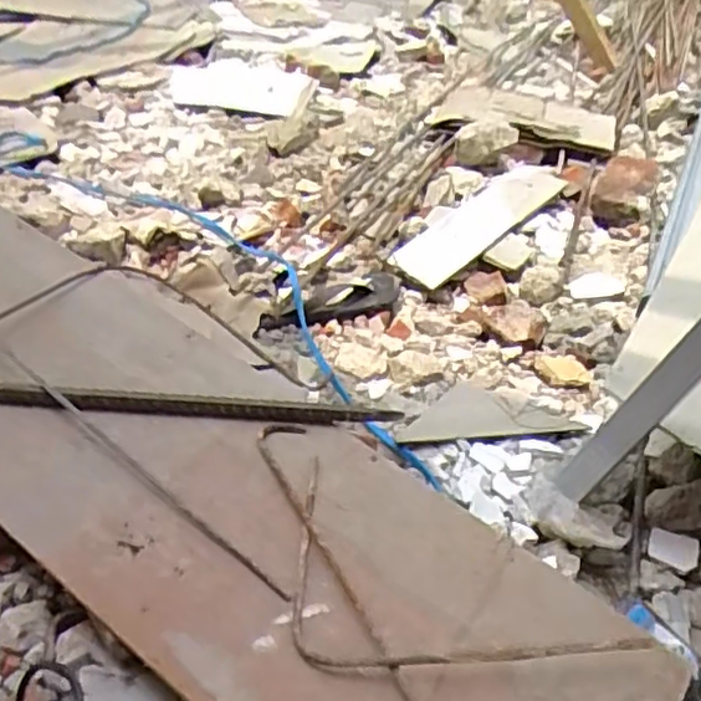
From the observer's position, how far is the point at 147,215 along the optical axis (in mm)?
1227

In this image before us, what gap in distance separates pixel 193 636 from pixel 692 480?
55.2cm

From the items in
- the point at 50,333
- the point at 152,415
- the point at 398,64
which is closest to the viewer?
the point at 152,415

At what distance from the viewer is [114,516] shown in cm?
67.6

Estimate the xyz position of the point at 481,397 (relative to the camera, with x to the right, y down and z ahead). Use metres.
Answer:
(0.163, 0.058, 0.930)

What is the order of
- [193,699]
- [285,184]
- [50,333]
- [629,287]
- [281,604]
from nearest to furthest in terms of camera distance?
[193,699] < [281,604] < [50,333] < [629,287] < [285,184]

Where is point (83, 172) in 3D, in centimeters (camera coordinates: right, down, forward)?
(-51.2, -34.3, 143.8)

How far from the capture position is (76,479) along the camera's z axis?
0.712 meters

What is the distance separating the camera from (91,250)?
1158mm

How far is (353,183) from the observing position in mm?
1405

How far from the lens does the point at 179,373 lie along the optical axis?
0.843 meters

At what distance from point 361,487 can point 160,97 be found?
1377 mm

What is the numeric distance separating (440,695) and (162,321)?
0.545m

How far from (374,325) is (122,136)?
868 mm

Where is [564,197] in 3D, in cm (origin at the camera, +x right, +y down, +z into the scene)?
(39.9, -28.6, 139.5)

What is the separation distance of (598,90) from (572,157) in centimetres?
68.1

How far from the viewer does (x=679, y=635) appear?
0.676 meters

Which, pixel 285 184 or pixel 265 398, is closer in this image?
pixel 265 398

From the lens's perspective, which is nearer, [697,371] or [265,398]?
[697,371]

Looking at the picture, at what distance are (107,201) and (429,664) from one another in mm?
999

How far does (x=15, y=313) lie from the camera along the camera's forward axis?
90.1 centimetres

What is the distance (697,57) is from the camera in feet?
8.056

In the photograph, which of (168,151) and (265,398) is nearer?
(265,398)
